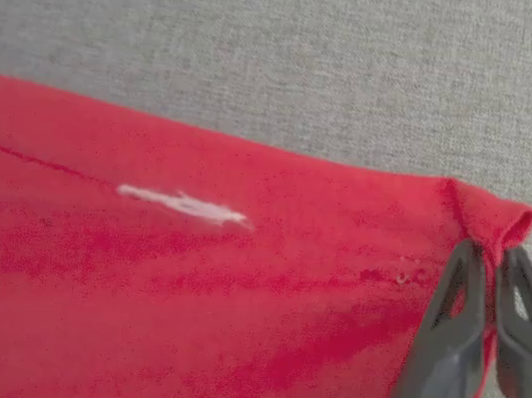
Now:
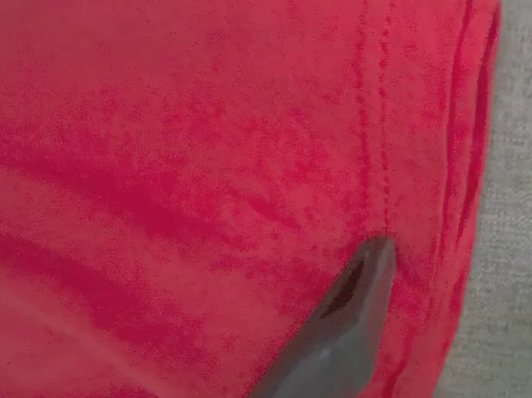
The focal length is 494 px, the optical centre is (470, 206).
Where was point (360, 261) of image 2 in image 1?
on the gripper
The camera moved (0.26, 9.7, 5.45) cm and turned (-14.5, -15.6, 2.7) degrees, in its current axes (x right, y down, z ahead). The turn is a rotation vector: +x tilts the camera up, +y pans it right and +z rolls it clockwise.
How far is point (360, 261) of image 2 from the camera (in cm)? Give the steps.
Same point in image 1: it moves with the camera, so can't triangulate
Depth by eye: about 9.6 cm
